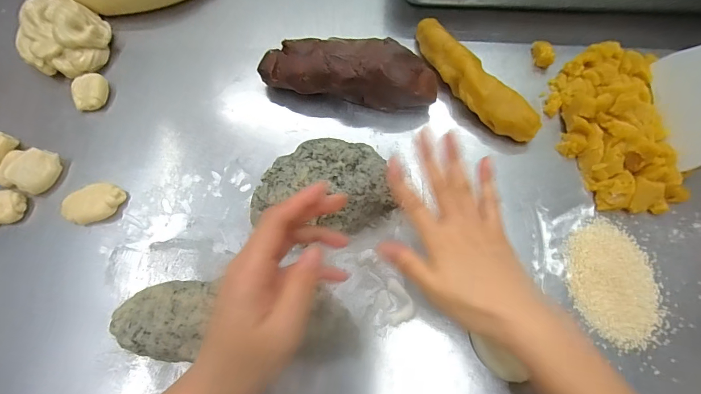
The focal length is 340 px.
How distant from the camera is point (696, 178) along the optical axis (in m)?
0.36

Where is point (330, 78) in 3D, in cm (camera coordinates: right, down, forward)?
(-2.2, -12.9, 37.3)

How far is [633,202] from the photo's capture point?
342 mm

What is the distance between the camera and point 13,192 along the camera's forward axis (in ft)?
1.17

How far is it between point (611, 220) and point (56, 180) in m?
0.59

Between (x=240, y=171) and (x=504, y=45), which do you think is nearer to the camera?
(x=240, y=171)

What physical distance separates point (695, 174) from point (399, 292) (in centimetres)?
33.7

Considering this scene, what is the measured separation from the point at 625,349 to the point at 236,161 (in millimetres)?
419

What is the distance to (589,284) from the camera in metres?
0.32

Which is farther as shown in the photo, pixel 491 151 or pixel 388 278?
pixel 491 151

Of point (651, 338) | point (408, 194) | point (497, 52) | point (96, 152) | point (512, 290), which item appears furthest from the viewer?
point (497, 52)

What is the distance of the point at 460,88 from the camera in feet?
1.25

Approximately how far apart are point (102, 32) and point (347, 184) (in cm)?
37.7

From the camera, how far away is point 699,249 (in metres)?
0.34

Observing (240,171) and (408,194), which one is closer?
(408,194)

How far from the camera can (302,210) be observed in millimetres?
220

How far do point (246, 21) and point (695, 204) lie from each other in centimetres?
55.5

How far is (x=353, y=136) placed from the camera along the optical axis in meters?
0.39

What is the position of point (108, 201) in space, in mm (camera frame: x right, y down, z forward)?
(-248, 5, 352)

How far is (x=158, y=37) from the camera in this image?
0.45 meters

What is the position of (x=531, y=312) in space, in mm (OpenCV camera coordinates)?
(123, 79, 233)

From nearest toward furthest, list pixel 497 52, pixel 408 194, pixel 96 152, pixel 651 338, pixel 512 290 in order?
pixel 512 290
pixel 408 194
pixel 651 338
pixel 96 152
pixel 497 52

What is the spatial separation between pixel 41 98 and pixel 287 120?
307mm
